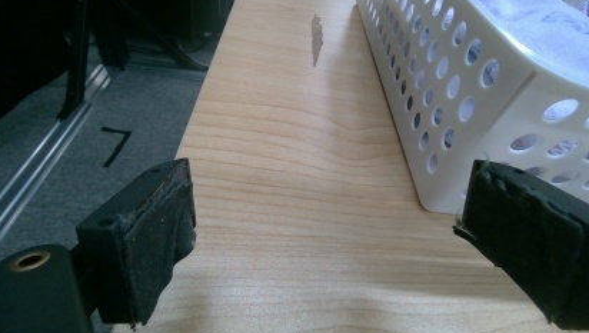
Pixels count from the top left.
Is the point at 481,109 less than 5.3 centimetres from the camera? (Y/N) N.
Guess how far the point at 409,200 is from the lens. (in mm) The point at 409,200 sits about 153 millimetres away.
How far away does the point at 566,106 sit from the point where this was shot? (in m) Depth: 0.096 metres.
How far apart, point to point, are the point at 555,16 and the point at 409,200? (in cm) approx 11.8 centimetres
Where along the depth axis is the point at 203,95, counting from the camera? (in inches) About 7.2 inches from the camera.
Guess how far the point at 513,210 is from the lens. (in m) It's roughly 0.077 metres from the lens.
